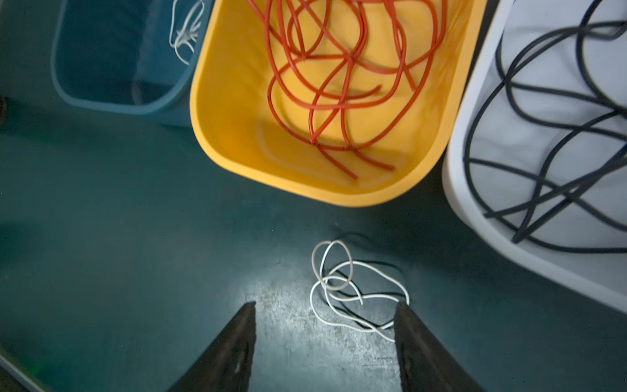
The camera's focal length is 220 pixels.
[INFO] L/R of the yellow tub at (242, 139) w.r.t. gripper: left
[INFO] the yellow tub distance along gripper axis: 11.5 centimetres
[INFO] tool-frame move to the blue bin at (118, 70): left: 21.6 centimetres, up: 9.1 centimetres, forward: 19.9 centimetres
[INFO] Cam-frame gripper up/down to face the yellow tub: up
